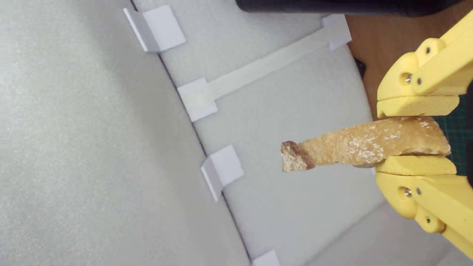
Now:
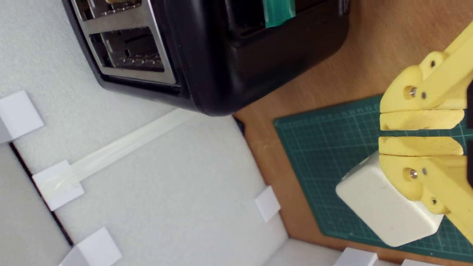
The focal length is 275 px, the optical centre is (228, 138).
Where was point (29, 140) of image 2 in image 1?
[174, 54]
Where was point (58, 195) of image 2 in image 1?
[198, 109]
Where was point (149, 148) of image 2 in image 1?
[271, 77]
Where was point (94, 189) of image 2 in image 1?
[224, 109]
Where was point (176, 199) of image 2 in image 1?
[291, 131]
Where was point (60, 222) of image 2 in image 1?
[198, 134]
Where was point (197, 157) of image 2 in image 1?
[312, 92]
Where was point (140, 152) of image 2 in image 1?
[263, 79]
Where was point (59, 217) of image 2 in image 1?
[197, 129]
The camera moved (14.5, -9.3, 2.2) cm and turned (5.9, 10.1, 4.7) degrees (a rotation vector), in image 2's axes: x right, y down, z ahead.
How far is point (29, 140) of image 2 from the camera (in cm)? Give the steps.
Match in image 1: (174, 54)
Lens distortion: small
Without the rotation = (174, 54) rotated by (-5.9, -10.1, -4.7) degrees = (118, 87)
Disparity in x = 118 - 29 = 89 px
Pixels from centre = 118 - 228 = -110 px
Depth = (focal length × move right - pixels from centre × move ahead) / disparity = (275 × 14.5 - (-110) × 2.2) / 89 = (3987.5 - (-242)) / 89 = 4229.5 / 89 = 47.5 cm
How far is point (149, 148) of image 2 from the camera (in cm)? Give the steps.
Match in image 1: (271, 77)
Lens distortion: small
Without the rotation = (271, 77) rotated by (-5.9, -10.1, -4.7) degrees = (218, 105)
Disparity in x = 218 - 149 = 69 px
Pixels from centre = 218 - 228 = -10 px
Depth = (focal length × move right - pixels from centre × move ahead) / disparity = (275 × 14.5 - (-10) × 2.2) / 69 = (3987.5 - (-22)) / 69 = 4009.5 / 69 = 58.1 cm
